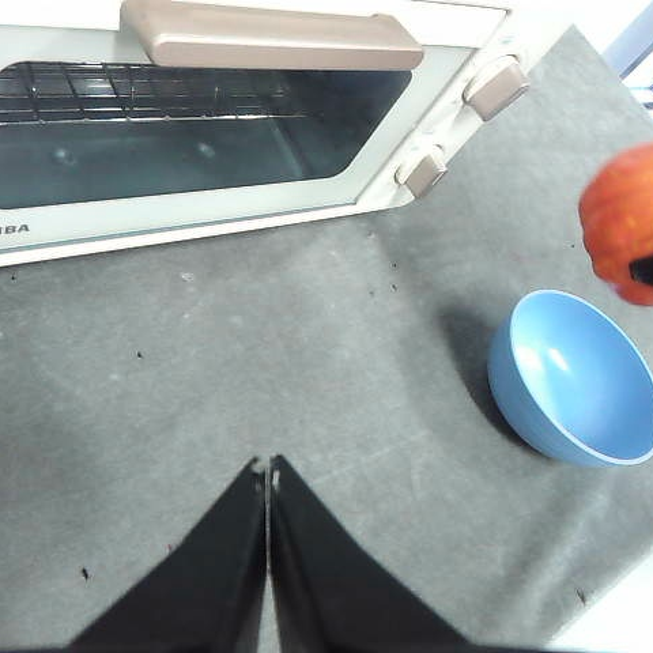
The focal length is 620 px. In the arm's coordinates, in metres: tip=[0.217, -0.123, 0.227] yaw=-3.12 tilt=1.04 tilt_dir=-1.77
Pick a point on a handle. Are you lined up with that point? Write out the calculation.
Handle: at (191, 34)
Going straight down, the gripper lands at: (111, 637)
Offset right in the picture ≈ -0.029 m, ignoring height (the point only appears right of the landing spot because of the viewpoint)
Offset up in the picture ≈ 0.159 m
Picture right, in the arm's axes = (cos(yaw), sin(yaw)) = (cos(-3.12), sin(-3.12)) = (-1.000, -0.022)
Picture up, in the arm's axes = (-sin(yaw), cos(yaw)) = (0.022, -1.000)
Move = offset right * picture right + offset up * picture up = -0.029 * (-1.000, -0.022) + 0.159 * (0.022, -1.000) = (0.032, -0.158) m
Target = tip + move = (0.217, -0.123) + (0.032, -0.158) = (0.249, -0.281) m
Length of the move = sqrt(0.032^2 + (-0.158)^2) = 0.161 m
Lined up (within 0.02 m)? 0.161 >= 0.02, so no
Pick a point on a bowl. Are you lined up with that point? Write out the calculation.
Bowl: at (574, 388)
Going straight down, the gripper lands at: (111, 637)
Offset right in the picture ≈ 0.336 m
Offset up in the picture ≈ 0.200 m
Picture right, in the arm's axes = (cos(yaw), sin(yaw)) = (cos(-3.12), sin(-3.12)) = (-1.000, -0.022)
Picture up, in the arm's axes = (-sin(yaw), cos(yaw)) = (0.022, -1.000)
Move = offset right * picture right + offset up * picture up = 0.336 * (-1.000, -0.022) + 0.200 * (0.022, -1.000) = (-0.332, -0.207) m
Target = tip + move = (0.217, -0.123) + (-0.332, -0.207) = (-0.115, -0.330) m
Length of the move = sqrt((-0.332)^2 + (-0.207)^2) = 0.391 m
Lined up (within 0.02 m)? 0.391 >= 0.02, so no
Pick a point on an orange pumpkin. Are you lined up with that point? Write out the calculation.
Orange pumpkin: at (637, 203)
Going straight down, the gripper lands at: (111, 637)
Offset right in the picture ≈ 0.194 m
Offset up in the picture ≈ 0.167 m
Picture right, in the arm's axes = (cos(yaw), sin(yaw)) = (cos(-3.12), sin(-3.12)) = (-1.000, -0.022)
Picture up, in the arm's axes = (-sin(yaw), cos(yaw)) = (0.022, -1.000)
Move = offset right * picture right + offset up * picture up = 0.194 * (-1.000, -0.022) + 0.167 * (0.022, -1.000) = (-0.190, -0.171) m
Target = tip + move = (0.217, -0.123) + (-0.190, -0.171) = (0.027, -0.294) m
Length of the move = sqrt((-0.190)^2 + (-0.171)^2) = 0.256 m
Lined up (within 0.02 m)? 0.256 >= 0.02, so no
